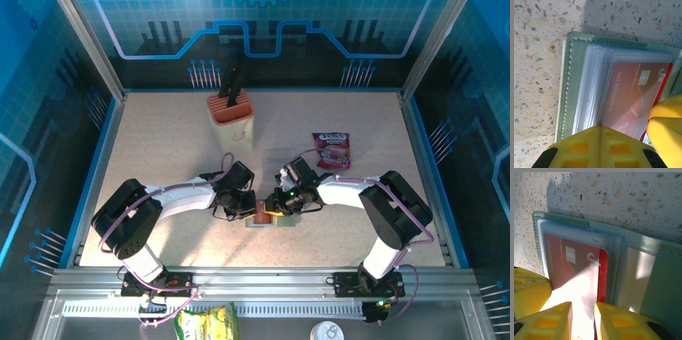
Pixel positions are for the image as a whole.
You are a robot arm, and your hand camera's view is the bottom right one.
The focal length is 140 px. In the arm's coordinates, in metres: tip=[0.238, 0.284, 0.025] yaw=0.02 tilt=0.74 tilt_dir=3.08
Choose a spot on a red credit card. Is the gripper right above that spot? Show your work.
Red credit card: at (571, 263)
Going straight down, the gripper lands at: (590, 303)
Error right in the image ~ -0.016 m
Error up in the image ~ 0.026 m
Image right, in the arm's axes = (cos(yaw), sin(yaw)) = (cos(0.02), sin(0.02)) = (1.000, 0.020)
Image up, in the arm's axes = (-sin(yaw), cos(yaw)) = (-0.020, 1.000)
Move = error right * image right + error up * image up = -0.016 * (1.000, 0.020) + 0.026 * (-0.020, 1.000) = (-0.017, 0.026) m
Target = tip + move = (0.238, 0.284) + (-0.017, 0.026) = (0.221, 0.310) m
Distance to move = sqrt((-0.017)**2 + 0.026**2) = 0.031 m
Lined up (within 0.02 m)? 0.031 >= 0.02, so no
